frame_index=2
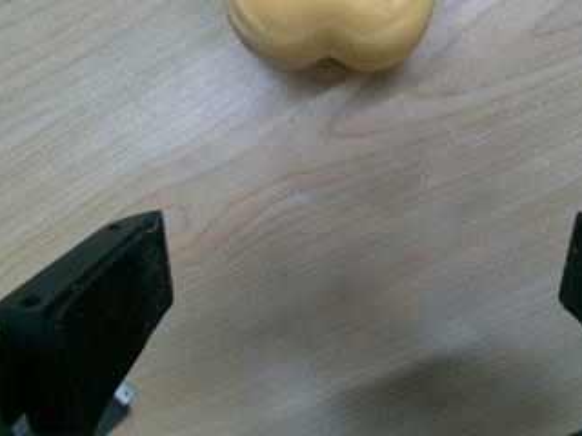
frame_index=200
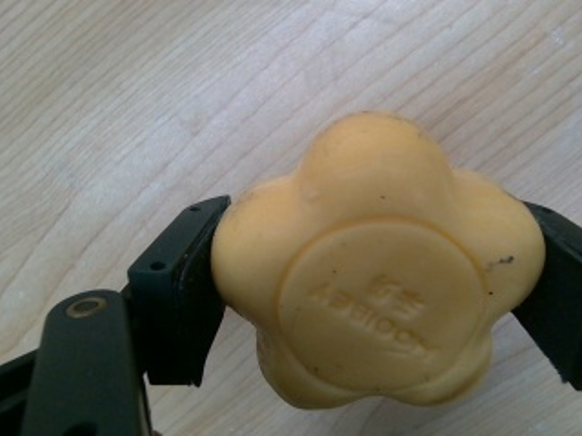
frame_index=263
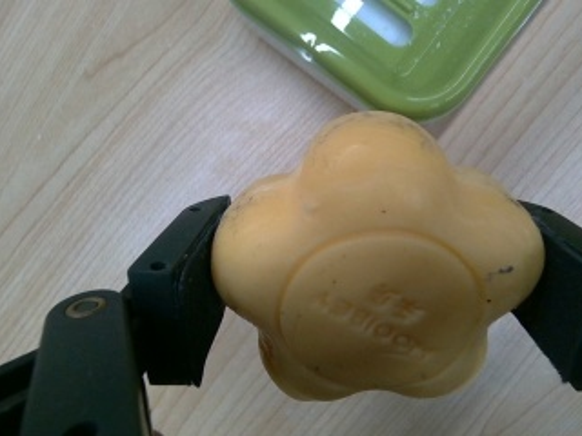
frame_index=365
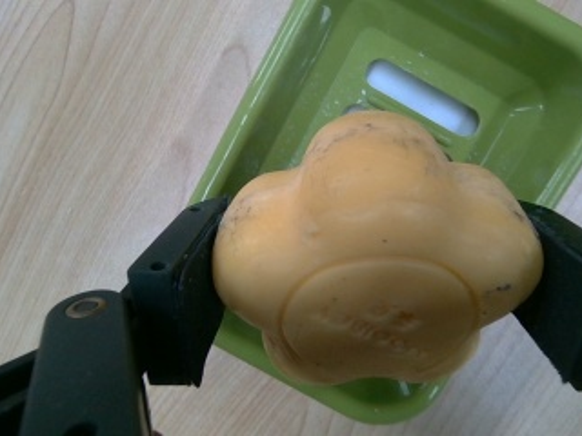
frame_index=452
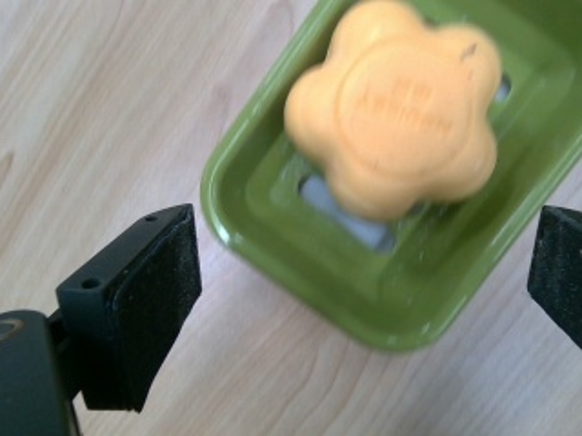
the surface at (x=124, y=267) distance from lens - 72 mm.
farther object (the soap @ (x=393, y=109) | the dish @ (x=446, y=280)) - The dish.
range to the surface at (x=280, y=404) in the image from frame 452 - 161 mm.
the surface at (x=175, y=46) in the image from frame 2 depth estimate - 126 mm.
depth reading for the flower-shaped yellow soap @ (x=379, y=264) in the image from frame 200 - 57 mm.
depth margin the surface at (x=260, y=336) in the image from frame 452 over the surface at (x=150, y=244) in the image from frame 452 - 81 mm.
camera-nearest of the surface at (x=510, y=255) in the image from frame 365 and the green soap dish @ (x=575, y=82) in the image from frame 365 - The surface at (x=510, y=255) in the image from frame 365.
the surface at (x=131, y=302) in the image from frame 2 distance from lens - 78 mm.
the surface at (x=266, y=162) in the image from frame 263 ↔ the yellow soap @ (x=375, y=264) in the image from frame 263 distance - 108 mm.
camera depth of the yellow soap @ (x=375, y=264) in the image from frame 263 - 56 mm.
